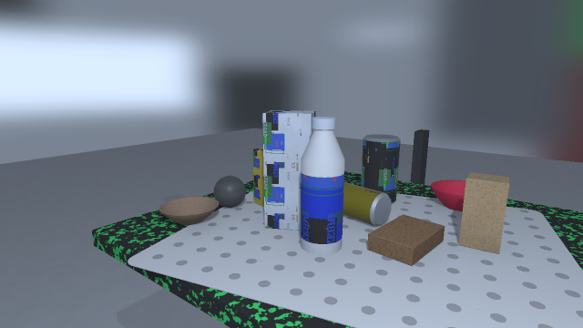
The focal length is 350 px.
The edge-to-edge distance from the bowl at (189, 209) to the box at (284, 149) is 8.0 centimeters.
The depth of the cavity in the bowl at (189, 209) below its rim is 2.3 centimeters.
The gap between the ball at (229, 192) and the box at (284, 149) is 6.0 centimeters.
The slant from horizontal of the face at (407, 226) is 0°.
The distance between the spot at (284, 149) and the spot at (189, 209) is 20.8 centimeters.
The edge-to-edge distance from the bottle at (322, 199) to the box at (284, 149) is 1.9 centimeters.
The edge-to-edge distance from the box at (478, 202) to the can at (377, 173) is 14.6 centimeters.
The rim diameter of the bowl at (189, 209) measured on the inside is 8.7 centimeters.
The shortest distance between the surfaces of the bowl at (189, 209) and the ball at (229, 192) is 0.9 centimeters.
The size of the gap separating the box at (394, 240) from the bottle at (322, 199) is 3.4 centimeters.
